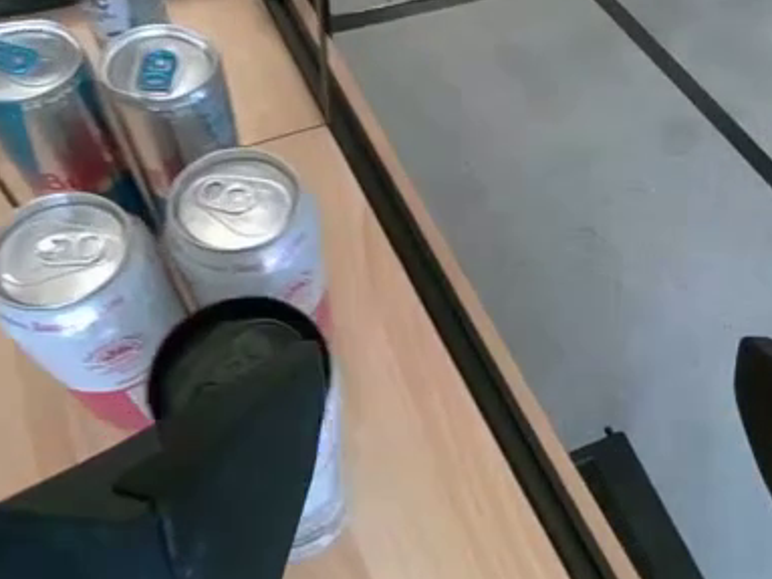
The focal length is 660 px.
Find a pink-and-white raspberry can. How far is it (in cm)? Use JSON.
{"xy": [83, 299], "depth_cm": 24.0}
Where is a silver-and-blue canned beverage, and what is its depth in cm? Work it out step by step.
Position in the image: (25, 77)
Endpoints: (8, 154), (102, 108)
Apparent size = √((102 − 8)² + (154 − 108)²) = 105 px
Actual size ≈ 4.8 cm
Depth = focal length × actual size / apparent size = 660 × 4.8 / 105 = 30.2 cm
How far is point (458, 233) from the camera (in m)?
1.466
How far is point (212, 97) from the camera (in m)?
0.297
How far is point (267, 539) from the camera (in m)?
0.084
